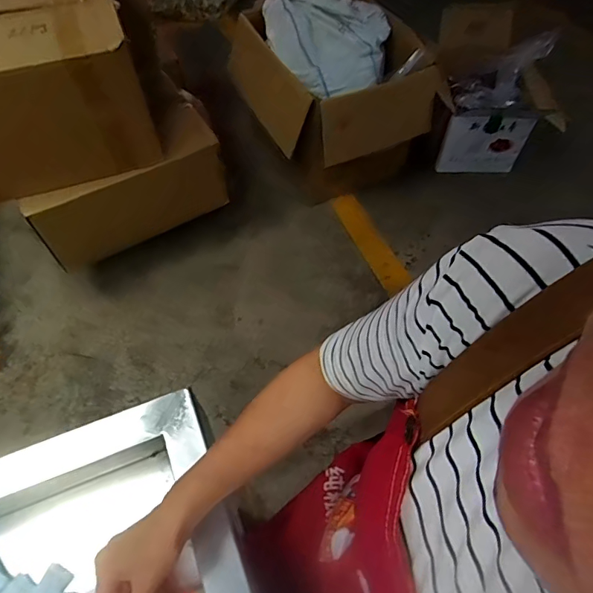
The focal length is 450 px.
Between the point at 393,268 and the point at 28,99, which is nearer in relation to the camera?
the point at 28,99

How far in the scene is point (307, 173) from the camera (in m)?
1.489

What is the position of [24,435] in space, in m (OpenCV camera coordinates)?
(-0.730, 0.374, 1.190)

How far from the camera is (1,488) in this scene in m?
0.503

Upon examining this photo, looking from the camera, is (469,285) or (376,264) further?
(376,264)

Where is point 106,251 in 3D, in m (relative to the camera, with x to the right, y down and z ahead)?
(-0.574, -0.136, 1.342)

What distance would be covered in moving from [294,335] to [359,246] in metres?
0.365

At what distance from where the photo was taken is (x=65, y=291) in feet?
4.655

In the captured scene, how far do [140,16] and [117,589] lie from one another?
1.223 meters

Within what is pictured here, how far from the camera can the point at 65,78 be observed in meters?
0.914

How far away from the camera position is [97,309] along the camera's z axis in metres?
1.387

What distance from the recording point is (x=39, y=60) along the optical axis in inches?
34.49

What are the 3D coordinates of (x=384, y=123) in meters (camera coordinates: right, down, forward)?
(0.270, -0.531, 1.383)

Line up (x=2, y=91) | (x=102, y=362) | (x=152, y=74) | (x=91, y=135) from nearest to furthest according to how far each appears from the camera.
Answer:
(x=2, y=91)
(x=91, y=135)
(x=152, y=74)
(x=102, y=362)

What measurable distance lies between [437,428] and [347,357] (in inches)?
5.21

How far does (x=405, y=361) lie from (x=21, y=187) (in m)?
1.053

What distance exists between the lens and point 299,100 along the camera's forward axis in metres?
1.302

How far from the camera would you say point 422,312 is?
299 mm

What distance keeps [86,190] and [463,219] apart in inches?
43.33

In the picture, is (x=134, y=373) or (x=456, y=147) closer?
(x=134, y=373)

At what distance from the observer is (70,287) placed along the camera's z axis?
4.678 ft

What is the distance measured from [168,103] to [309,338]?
2.578 ft

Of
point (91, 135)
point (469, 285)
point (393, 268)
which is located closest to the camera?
point (469, 285)
